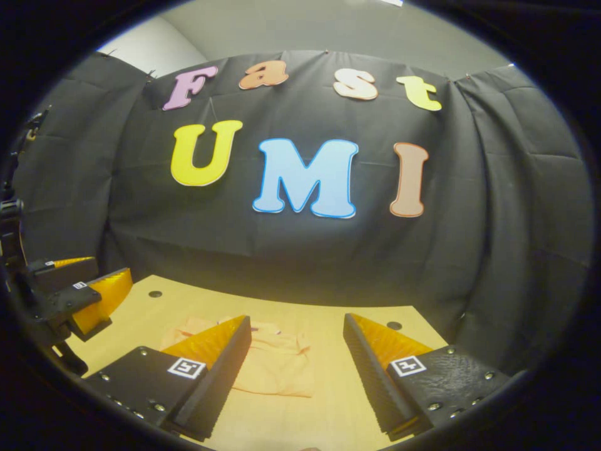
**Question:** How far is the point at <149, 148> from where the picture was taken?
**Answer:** 63.6cm

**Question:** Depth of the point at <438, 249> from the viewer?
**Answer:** 60.7cm

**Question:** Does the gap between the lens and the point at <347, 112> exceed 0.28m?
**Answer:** yes

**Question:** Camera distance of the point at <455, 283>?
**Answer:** 57.7cm

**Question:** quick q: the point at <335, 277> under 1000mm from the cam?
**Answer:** yes

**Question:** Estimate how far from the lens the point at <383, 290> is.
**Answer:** 64.4cm

